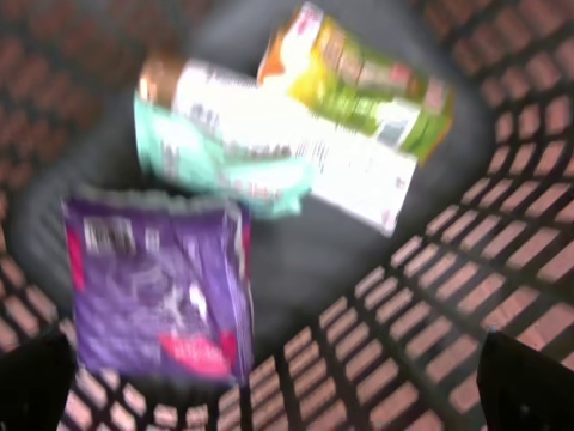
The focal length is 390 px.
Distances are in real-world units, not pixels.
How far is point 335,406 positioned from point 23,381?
0.588ft

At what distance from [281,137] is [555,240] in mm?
171

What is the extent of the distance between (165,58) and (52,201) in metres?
0.15

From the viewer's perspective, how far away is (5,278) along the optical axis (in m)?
0.27

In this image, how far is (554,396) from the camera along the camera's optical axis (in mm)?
68

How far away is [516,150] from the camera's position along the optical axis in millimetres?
280

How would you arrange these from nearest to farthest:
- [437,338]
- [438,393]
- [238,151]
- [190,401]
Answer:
[438,393] < [437,338] < [238,151] < [190,401]

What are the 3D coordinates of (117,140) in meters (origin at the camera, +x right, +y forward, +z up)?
(-0.131, 0.295, 0.058)

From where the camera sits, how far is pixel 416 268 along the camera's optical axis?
26.4cm

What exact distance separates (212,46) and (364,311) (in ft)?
0.73

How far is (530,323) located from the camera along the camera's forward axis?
17.1 centimetres

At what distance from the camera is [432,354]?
7.75 inches

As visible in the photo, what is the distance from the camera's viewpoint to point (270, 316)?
0.32 m

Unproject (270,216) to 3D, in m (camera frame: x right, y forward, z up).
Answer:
(-0.013, 0.312, 0.000)

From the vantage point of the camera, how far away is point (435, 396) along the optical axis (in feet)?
0.58

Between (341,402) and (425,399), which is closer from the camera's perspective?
(425,399)

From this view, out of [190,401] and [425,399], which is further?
[190,401]
